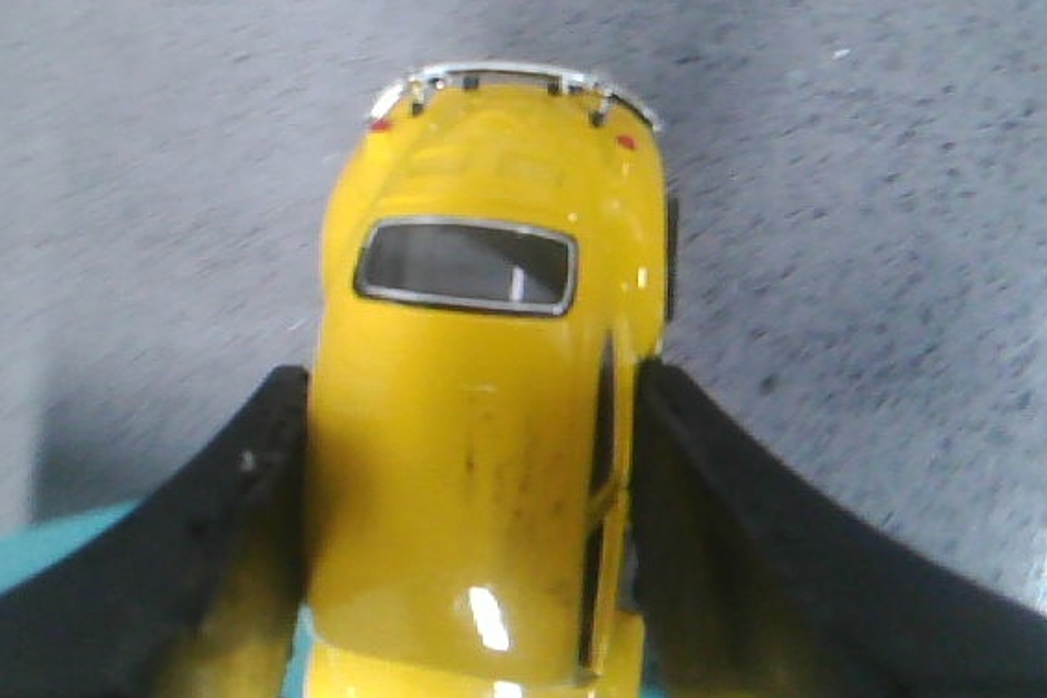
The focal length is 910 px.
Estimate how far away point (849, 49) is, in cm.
23.2
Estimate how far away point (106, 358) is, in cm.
32.9
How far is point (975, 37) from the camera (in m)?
0.221
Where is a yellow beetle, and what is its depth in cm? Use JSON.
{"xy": [496, 237], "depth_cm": 9.8}
